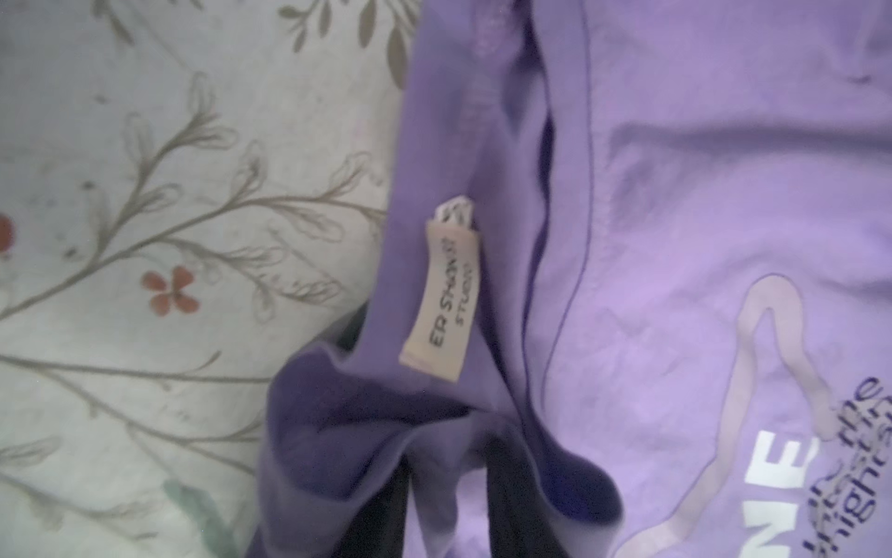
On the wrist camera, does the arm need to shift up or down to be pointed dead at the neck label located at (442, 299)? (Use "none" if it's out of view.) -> up
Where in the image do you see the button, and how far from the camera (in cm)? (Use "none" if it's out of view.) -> none
